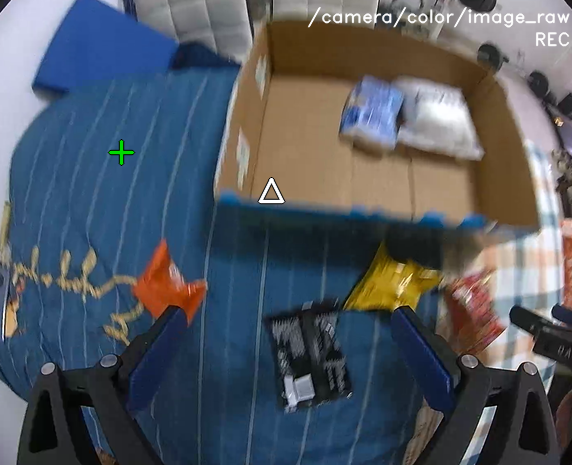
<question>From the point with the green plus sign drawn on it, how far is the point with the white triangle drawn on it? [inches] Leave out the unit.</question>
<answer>10.1</answer>
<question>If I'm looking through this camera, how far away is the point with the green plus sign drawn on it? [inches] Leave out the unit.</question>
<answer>12.9</answer>
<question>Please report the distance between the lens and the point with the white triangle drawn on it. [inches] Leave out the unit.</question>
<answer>12.4</answer>
